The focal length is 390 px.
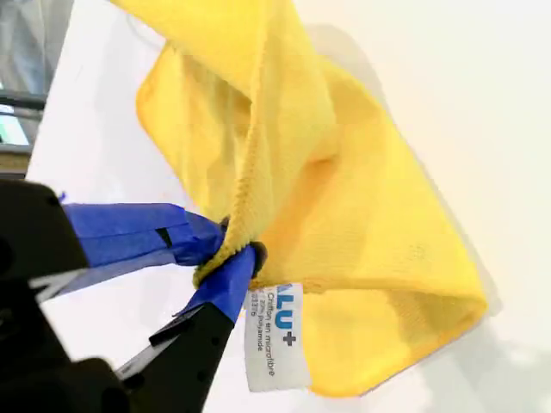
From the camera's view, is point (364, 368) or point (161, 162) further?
point (161, 162)

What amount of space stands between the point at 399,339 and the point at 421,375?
0.024 metres

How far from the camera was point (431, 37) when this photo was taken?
24.5 centimetres

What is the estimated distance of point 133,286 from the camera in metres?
0.447

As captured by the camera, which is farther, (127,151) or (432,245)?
(127,151)

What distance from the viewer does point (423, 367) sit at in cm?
24.2

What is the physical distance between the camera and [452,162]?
0.235 meters

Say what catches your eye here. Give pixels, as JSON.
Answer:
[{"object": "white tag", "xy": [274, 336]}]

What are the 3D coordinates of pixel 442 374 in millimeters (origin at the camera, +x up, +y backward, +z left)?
(-101, -234, -98)

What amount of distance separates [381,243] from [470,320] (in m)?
0.064

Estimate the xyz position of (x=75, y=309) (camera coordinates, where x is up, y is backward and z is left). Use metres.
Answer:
(-0.143, -0.541, 0.281)

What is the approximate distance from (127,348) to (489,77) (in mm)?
445

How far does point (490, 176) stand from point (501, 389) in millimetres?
117

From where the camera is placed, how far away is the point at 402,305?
24.9cm

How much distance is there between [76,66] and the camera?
22.62 inches

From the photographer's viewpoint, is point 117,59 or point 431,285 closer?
point 431,285

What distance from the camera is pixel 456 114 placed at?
235 mm

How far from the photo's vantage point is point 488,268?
8.63 inches
